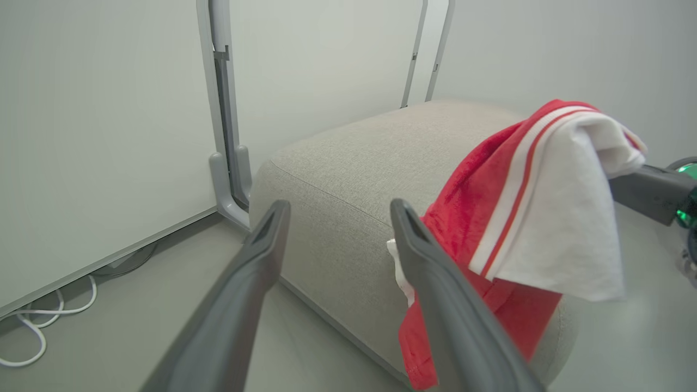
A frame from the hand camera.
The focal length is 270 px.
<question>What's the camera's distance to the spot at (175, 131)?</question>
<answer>59.5cm</answer>
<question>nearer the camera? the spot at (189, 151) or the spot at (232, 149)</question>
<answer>the spot at (189, 151)</answer>
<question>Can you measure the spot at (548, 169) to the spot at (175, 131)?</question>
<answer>68.9cm</answer>
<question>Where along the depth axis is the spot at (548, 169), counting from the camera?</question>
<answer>13.6cm</answer>
